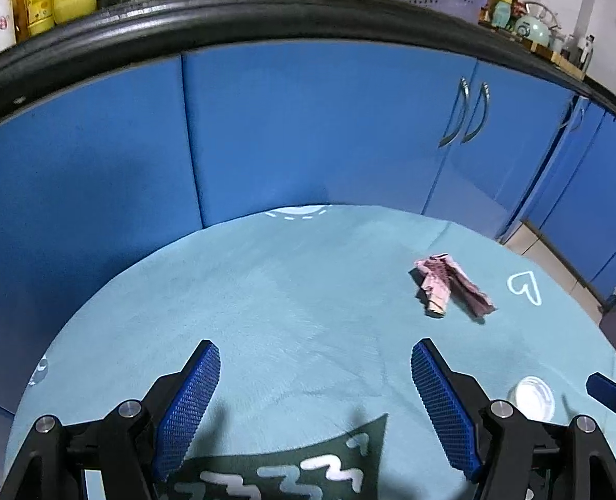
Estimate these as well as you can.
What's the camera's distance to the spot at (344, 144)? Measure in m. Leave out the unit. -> 0.319
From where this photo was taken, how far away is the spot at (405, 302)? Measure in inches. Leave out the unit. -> 9.4
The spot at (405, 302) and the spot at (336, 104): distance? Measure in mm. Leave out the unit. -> 187
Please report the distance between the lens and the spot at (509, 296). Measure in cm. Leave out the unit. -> 25.2
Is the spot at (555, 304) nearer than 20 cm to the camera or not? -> No.
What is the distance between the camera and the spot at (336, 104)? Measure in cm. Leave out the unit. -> 27.6
